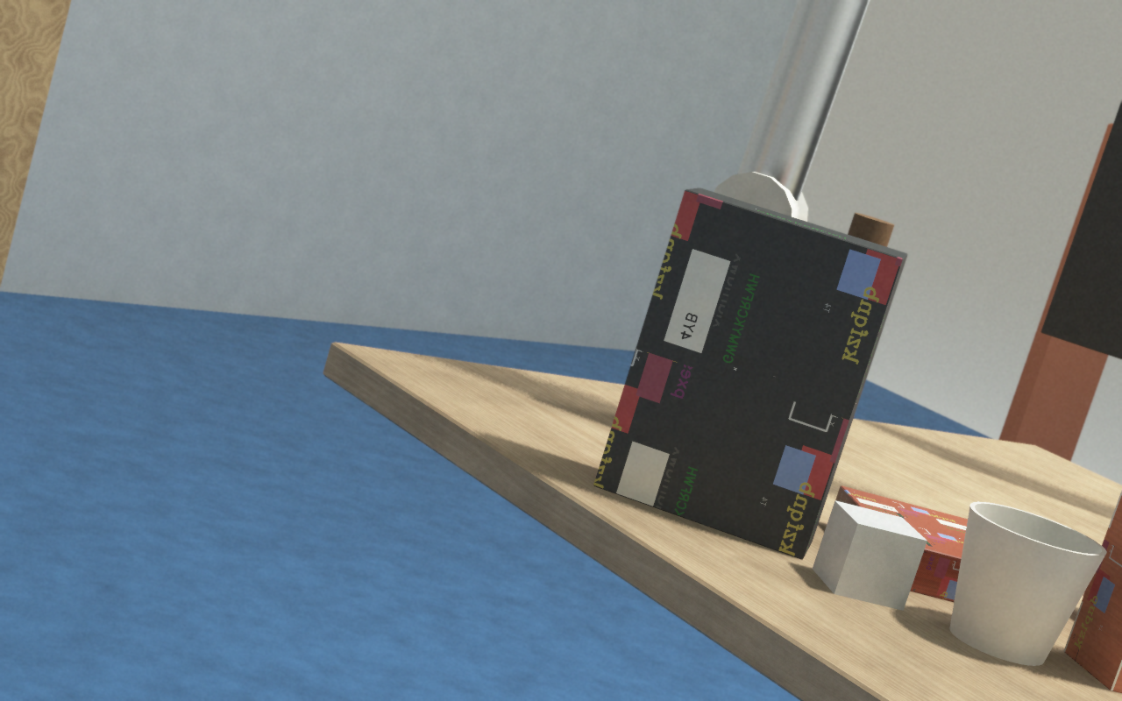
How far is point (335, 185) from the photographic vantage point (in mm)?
5196

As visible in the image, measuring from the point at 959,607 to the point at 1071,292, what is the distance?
64.1 centimetres

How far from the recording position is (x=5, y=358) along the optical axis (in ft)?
13.003

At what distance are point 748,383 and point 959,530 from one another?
0.717 feet

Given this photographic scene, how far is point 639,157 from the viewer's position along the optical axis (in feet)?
19.986

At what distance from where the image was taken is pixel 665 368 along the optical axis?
1309 mm

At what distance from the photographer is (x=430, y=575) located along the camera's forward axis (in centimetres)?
338.9

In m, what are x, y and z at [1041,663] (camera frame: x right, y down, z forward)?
(0.309, 0.201, 1.218)

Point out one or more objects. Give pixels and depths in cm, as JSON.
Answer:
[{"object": "block", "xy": [869, 555], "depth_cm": 123.5}, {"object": "cup", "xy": [1019, 582], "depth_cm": 118.7}]

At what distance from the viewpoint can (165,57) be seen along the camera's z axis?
465.7 cm

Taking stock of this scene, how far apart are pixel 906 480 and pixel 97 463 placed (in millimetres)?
2107

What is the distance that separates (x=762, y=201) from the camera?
149.1 cm

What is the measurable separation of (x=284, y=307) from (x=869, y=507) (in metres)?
3.966

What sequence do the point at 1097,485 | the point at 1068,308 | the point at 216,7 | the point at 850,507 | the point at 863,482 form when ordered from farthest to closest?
the point at 216,7 → the point at 1097,485 → the point at 1068,308 → the point at 863,482 → the point at 850,507

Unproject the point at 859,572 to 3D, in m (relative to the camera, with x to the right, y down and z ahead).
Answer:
(0.195, 0.145, 1.237)

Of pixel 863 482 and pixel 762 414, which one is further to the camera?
pixel 863 482

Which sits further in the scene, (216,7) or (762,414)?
(216,7)

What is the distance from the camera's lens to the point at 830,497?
152.8 centimetres
